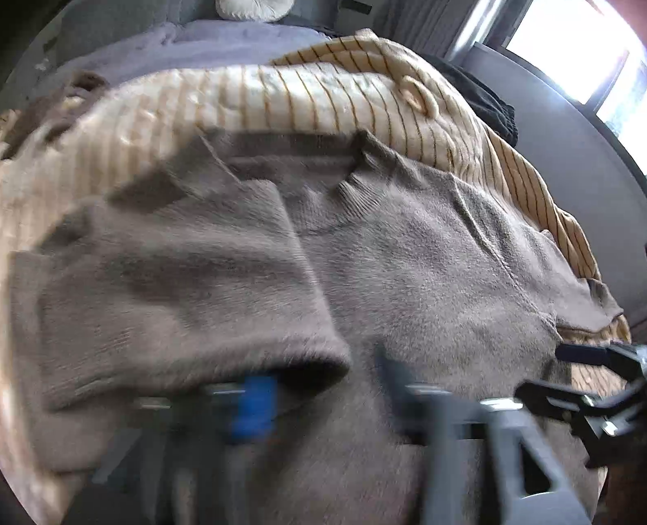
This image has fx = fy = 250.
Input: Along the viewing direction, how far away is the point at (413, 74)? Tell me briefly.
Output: Looks like 0.206m.
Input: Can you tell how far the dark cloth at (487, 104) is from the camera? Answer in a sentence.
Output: It's 0.347m away.
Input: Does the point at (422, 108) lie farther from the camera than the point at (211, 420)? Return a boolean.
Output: true
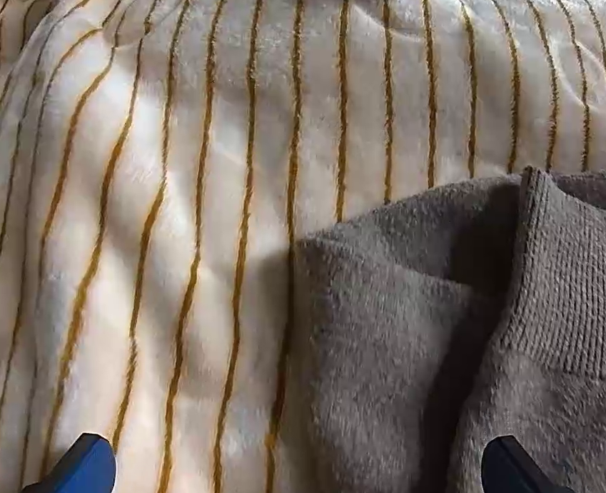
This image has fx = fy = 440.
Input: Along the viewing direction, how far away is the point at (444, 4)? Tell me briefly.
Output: Looks like 0.211m.
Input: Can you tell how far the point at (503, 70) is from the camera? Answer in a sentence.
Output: It's 0.200m away.
